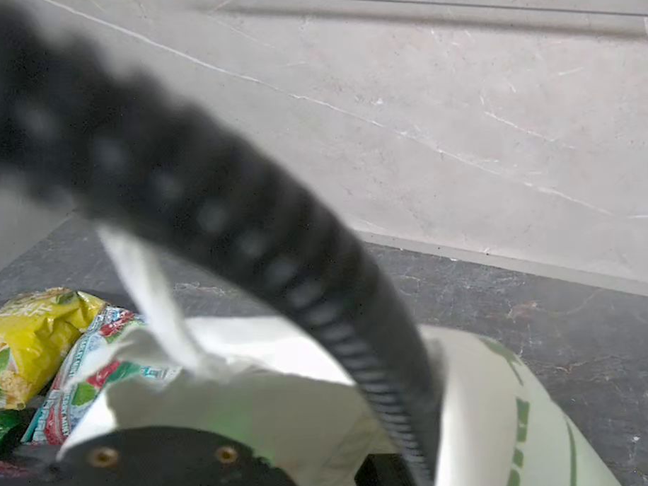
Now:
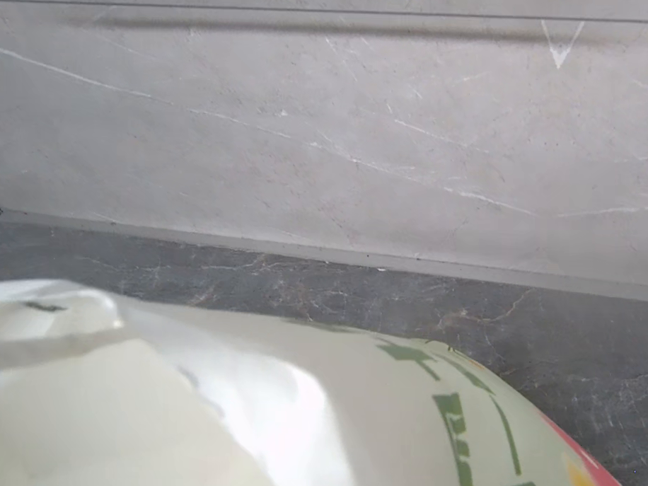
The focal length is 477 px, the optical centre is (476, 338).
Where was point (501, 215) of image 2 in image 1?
[578, 213]
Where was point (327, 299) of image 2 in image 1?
[401, 283]
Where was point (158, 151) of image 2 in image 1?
[256, 135]
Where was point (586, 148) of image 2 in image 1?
out of view
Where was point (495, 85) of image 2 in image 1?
[590, 80]
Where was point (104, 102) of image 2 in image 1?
[215, 86]
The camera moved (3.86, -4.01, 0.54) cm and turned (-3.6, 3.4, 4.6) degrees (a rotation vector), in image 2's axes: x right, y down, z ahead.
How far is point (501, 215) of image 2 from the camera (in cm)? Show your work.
In image 1: (578, 213)
Lens distortion: small, but non-square pixels can throw off triangulation
Depth: about 46.5 cm
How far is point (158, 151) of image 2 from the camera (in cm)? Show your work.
In image 1: (256, 135)
Lens distortion: small, but non-square pixels can throw off triangulation
Depth: about 50.1 cm
